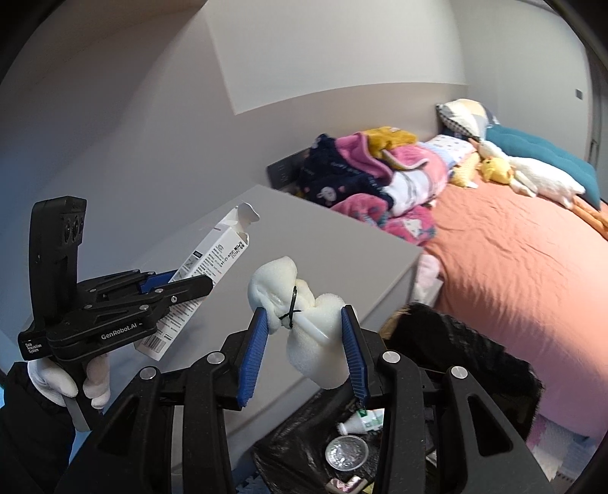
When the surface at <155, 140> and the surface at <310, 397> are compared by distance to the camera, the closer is the surface at <310, 397>.
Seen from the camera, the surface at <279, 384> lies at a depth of 0.232 metres.
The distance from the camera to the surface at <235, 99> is 0.486 metres.
